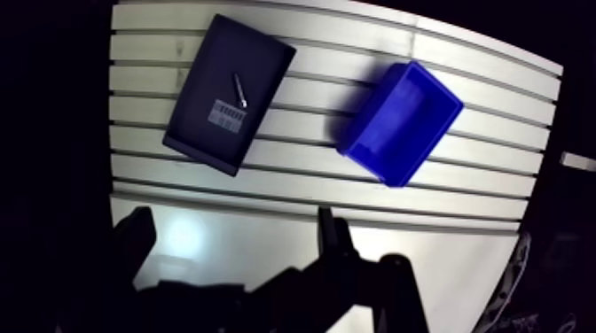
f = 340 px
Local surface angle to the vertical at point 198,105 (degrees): 90
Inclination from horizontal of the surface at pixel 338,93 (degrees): 0
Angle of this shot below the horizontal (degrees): 72
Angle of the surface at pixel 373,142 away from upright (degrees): 88
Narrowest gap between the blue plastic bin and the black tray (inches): 4
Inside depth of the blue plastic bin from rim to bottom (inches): 3
